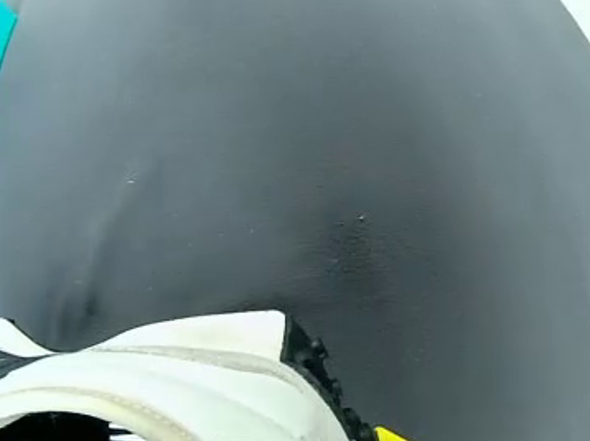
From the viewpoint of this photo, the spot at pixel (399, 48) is nine inches away.
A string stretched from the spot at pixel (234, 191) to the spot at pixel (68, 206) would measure six inches.
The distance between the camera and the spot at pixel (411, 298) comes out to eight inches.
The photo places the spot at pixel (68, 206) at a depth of ten inches.
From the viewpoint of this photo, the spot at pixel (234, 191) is nine inches away.
